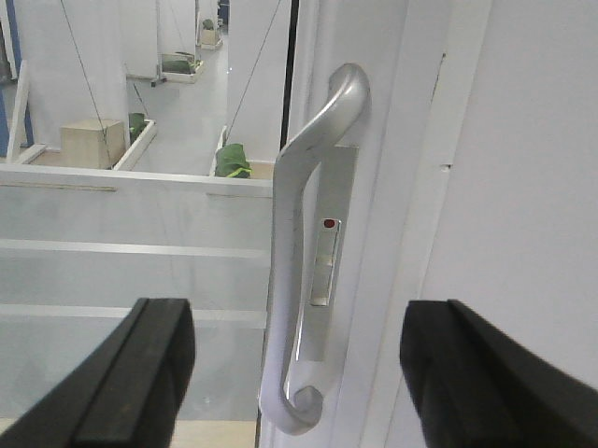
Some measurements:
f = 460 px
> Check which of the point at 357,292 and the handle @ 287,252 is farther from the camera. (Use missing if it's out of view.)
the point at 357,292
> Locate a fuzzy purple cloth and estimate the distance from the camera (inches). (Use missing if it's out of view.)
missing
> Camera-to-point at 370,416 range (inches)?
18.8 in
